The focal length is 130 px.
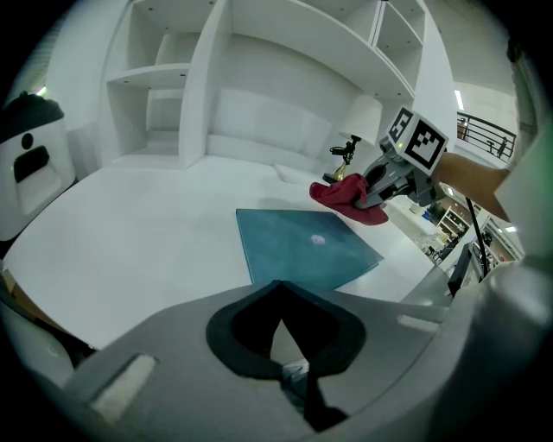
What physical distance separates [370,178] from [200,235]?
303mm

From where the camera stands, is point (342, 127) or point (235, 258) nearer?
point (235, 258)

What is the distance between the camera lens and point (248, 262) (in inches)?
4.82

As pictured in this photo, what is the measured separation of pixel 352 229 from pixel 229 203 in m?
0.248

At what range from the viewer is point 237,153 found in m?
0.477

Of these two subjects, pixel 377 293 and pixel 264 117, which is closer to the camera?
pixel 377 293

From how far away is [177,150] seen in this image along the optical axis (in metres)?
0.395

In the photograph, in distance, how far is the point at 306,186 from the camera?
0.414 meters

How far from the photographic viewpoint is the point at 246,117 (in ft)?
1.411

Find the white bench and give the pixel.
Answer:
[130,233]

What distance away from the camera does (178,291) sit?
0.082 meters

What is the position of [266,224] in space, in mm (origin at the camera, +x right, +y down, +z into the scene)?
(-16, 9, 179)

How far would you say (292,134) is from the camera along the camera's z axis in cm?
50.7

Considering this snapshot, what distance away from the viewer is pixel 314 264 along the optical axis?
141 millimetres

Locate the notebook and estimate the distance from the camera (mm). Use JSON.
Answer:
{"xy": [297, 247], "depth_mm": 159}

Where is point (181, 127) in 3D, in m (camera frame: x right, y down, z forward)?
(-0.220, -0.207, 0.218)

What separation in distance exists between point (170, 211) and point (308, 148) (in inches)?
23.38

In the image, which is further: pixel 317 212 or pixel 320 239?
pixel 317 212

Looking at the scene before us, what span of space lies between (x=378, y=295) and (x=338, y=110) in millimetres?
704
